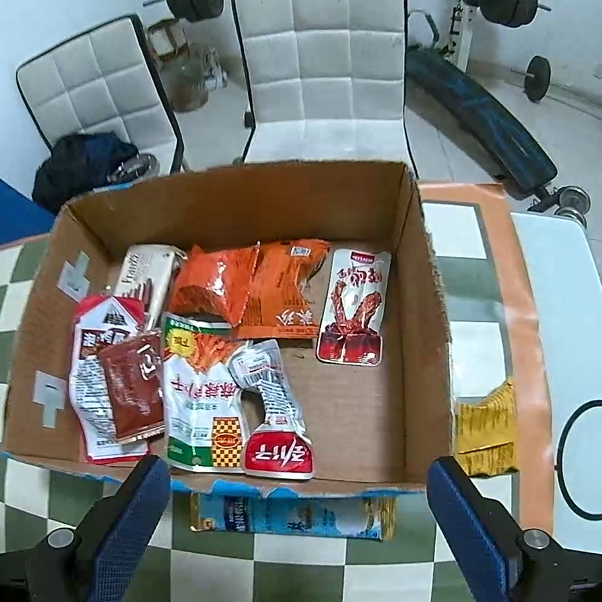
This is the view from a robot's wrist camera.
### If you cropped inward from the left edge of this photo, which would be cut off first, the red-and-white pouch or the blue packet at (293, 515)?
the red-and-white pouch

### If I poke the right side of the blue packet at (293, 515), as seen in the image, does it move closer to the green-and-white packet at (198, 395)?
yes

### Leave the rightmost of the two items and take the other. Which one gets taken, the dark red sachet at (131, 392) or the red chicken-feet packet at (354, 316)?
the dark red sachet

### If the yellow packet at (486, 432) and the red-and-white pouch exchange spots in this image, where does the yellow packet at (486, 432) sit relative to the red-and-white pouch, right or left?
left

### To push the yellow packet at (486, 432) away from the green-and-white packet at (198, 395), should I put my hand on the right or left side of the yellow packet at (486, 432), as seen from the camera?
left

